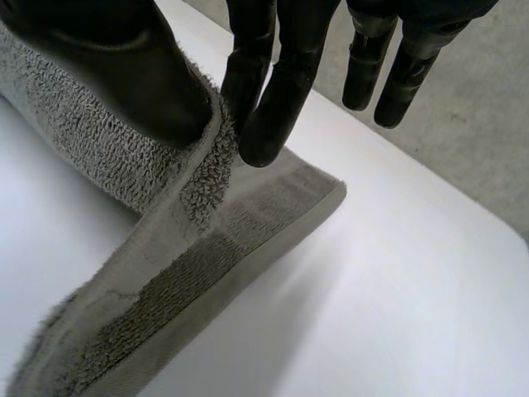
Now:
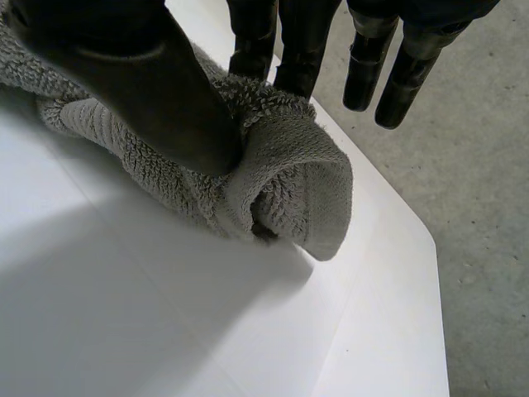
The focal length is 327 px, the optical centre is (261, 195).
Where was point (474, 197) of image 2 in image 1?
out of view
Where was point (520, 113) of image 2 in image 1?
out of view
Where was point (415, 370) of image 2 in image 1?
out of view
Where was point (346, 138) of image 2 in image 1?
[412, 161]
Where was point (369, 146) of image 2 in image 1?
[436, 164]
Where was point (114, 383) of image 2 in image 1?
out of view
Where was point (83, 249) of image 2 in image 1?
[295, 341]
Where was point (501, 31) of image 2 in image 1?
out of view
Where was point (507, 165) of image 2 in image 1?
out of view
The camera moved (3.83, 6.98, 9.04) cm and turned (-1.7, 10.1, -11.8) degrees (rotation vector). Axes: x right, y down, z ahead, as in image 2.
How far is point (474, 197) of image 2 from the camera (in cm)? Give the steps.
Match in image 1: out of view, so can't triangulate
Depth ≈ 56.5 cm
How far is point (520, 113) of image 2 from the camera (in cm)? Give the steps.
Match in image 1: out of view, so can't triangulate
Depth ≈ 50.6 cm
